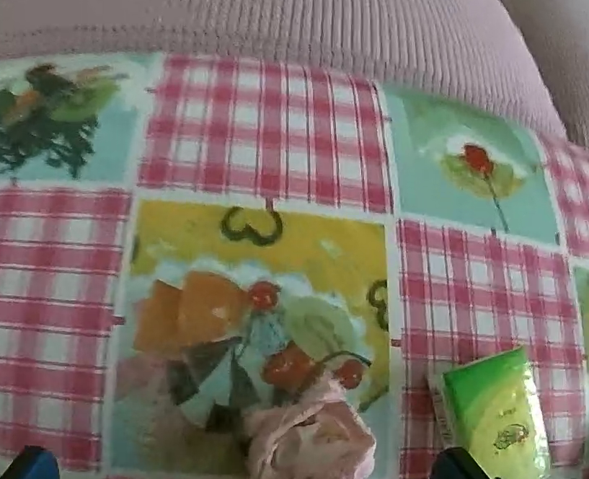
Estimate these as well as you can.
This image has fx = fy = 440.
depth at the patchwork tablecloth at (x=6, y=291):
15.6 cm.
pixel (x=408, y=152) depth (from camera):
23.1 cm.
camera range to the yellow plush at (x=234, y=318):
Yellow plush not found.
